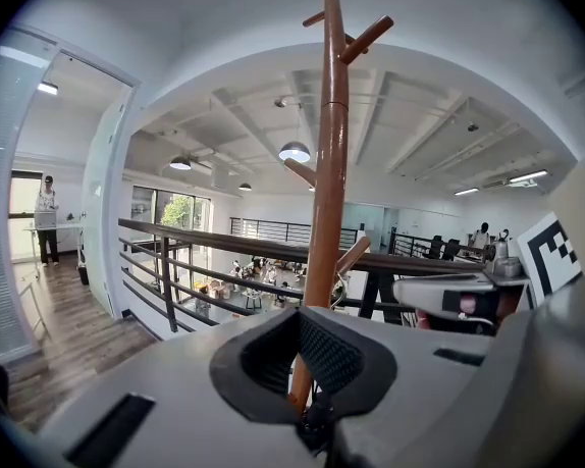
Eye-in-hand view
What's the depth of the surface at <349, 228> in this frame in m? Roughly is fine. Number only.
6.1
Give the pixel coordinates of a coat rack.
<324, 176>
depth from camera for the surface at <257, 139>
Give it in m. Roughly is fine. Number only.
4.0
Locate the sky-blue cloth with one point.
no sky-blue cloth in this image
